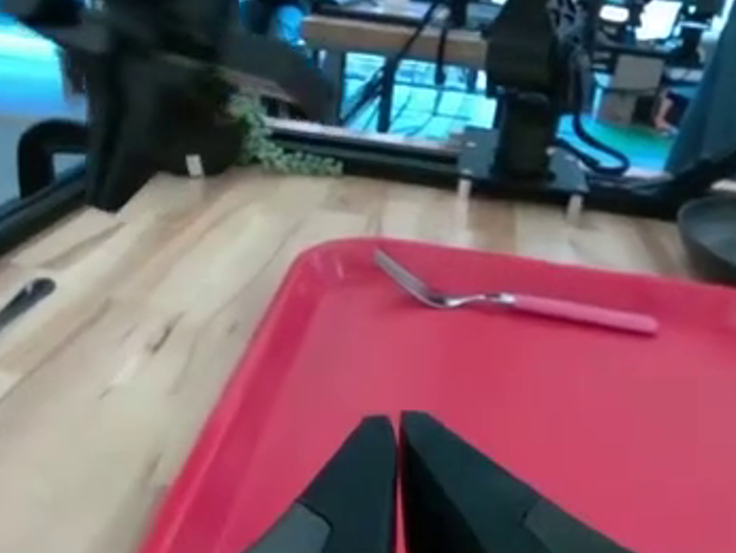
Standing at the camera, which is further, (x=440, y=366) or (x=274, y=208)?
(x=274, y=208)

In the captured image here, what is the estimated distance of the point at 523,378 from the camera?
394 mm

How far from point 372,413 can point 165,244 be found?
0.779ft

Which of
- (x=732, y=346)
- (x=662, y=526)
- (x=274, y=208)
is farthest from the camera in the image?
(x=274, y=208)

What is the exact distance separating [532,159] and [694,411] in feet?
1.19

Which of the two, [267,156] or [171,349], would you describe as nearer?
[171,349]

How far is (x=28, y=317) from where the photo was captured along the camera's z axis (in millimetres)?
393

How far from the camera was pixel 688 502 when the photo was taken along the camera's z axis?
31.6 cm

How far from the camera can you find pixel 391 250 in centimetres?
48.2

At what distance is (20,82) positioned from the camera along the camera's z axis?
143.84 inches

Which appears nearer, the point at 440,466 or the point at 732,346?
the point at 440,466

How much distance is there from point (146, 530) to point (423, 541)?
0.21m

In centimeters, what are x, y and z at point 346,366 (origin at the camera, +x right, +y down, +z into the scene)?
(-1.2, 5.0, 38.3)

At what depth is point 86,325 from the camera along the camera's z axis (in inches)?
15.53

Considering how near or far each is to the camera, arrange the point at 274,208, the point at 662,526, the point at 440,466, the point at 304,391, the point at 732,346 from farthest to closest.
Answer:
the point at 274,208
the point at 732,346
the point at 304,391
the point at 662,526
the point at 440,466

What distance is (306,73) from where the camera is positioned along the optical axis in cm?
32.2

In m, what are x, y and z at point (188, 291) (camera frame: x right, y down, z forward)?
(-0.117, 0.010, 0.446)

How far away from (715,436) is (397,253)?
8.79 inches

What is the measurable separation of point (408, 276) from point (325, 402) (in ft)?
0.46

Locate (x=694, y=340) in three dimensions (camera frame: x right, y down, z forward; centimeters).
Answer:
(21.3, 4.3, 46.2)

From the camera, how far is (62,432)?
31.0 centimetres

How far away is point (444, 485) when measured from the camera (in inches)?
3.11

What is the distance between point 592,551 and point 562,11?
2.059 ft
